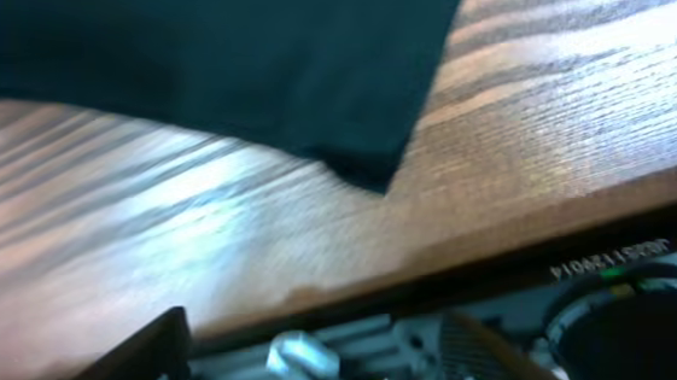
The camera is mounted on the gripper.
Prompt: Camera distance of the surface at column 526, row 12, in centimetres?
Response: About 13.4 cm

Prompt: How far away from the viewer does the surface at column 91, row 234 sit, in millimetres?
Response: About 199 mm

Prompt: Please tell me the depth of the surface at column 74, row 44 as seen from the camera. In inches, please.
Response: About 5.6 in

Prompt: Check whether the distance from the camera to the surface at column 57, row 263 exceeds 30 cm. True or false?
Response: False

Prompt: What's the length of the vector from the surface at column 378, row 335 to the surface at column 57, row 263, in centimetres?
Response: About 18.4 cm

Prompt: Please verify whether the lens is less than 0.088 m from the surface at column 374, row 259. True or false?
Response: False

